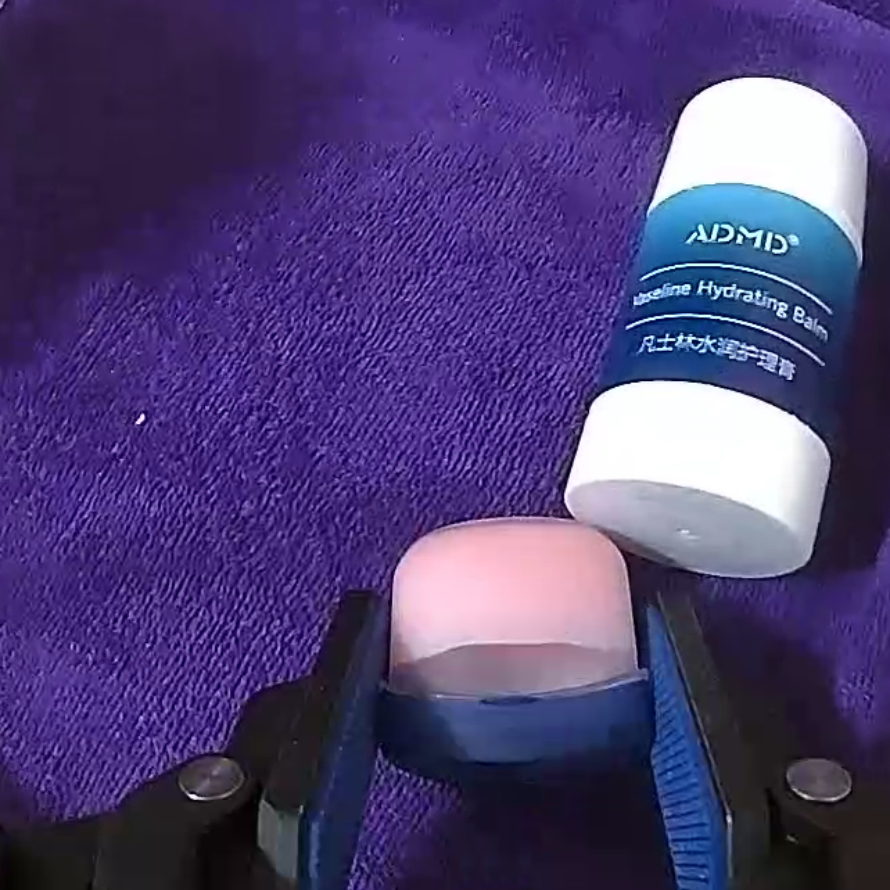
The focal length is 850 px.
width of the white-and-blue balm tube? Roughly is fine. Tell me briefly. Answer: Somewhere near 33 millimetres.
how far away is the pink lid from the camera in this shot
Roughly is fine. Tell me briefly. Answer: That's 105 millimetres.
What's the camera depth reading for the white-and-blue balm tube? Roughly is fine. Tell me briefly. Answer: 109 millimetres, roughly.
